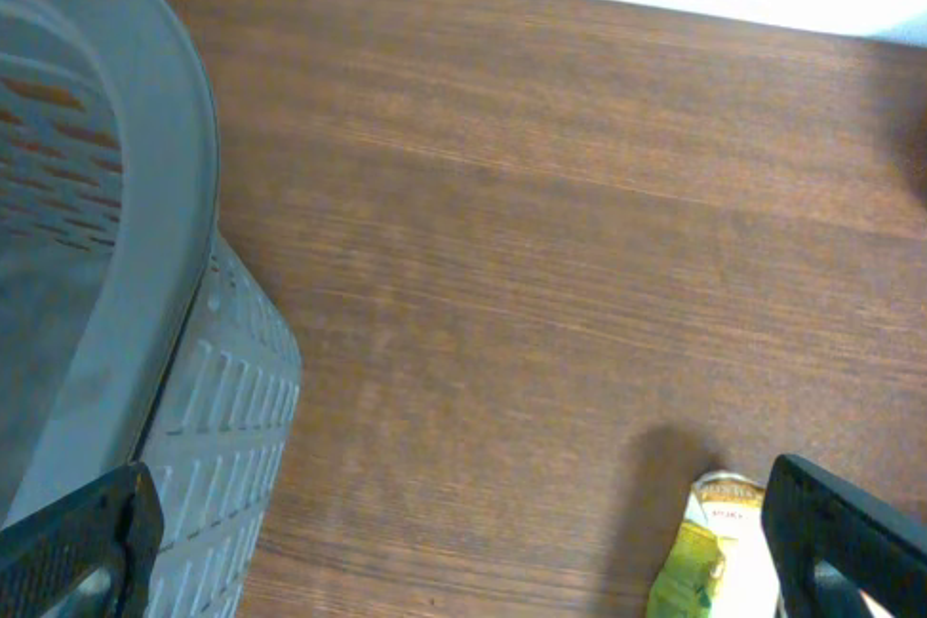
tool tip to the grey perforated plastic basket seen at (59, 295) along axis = 267 millimeters
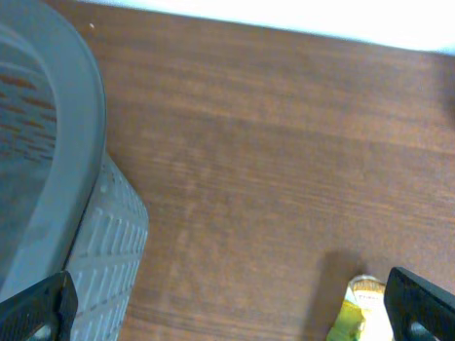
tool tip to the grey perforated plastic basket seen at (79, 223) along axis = 34 millimeters
